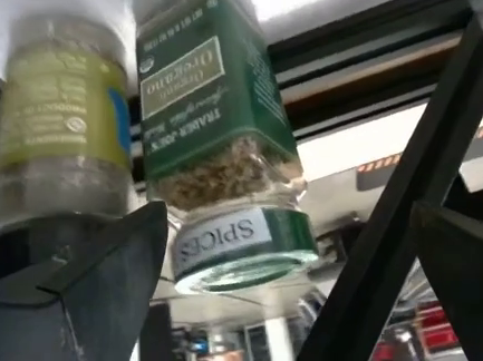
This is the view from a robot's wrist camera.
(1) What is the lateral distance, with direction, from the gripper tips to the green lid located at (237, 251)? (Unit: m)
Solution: 0.018 meters left.
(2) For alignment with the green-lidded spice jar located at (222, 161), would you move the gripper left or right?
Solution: Left.
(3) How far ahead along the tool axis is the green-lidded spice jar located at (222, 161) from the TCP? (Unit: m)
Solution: 0.006 meters.
